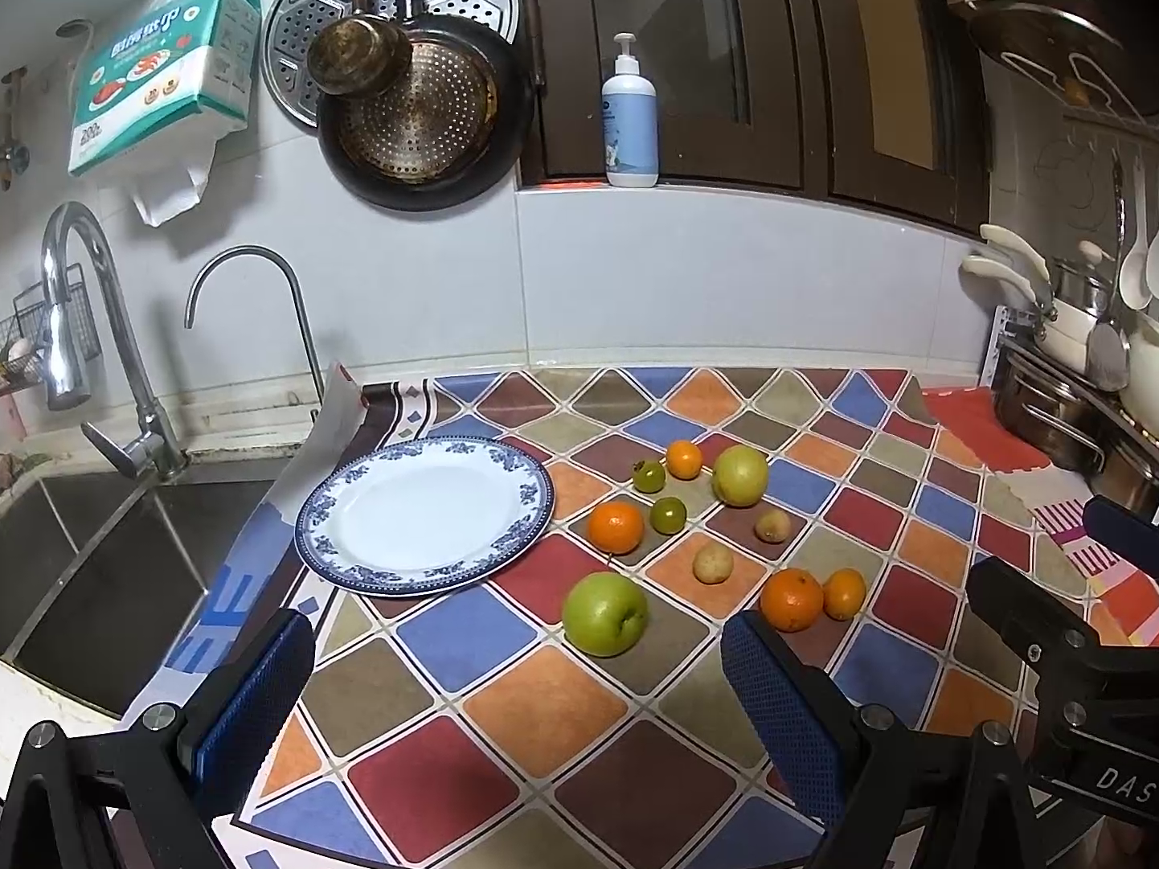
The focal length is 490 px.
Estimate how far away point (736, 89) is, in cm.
43.1
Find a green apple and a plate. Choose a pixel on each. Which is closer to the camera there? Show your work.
Green apple: at (605, 609), depth ≈ 26.0 cm
Plate: at (427, 515), depth ≈ 40.8 cm
Compare the depths: 26.0 < 40.8
Answer: green apple
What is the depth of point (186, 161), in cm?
37.4
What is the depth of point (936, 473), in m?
0.39
